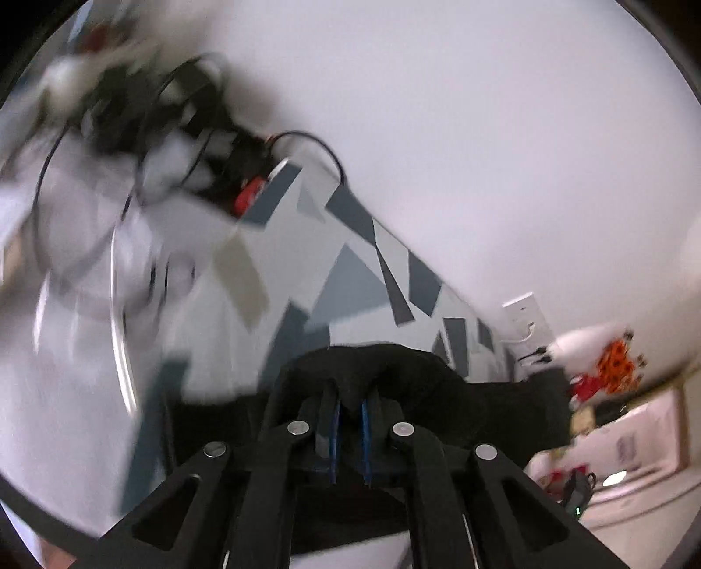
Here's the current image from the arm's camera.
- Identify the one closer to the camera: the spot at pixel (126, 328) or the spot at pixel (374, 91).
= spot at pixel (126, 328)
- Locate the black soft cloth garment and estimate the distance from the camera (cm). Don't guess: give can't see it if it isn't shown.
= (363, 372), 11.1 cm
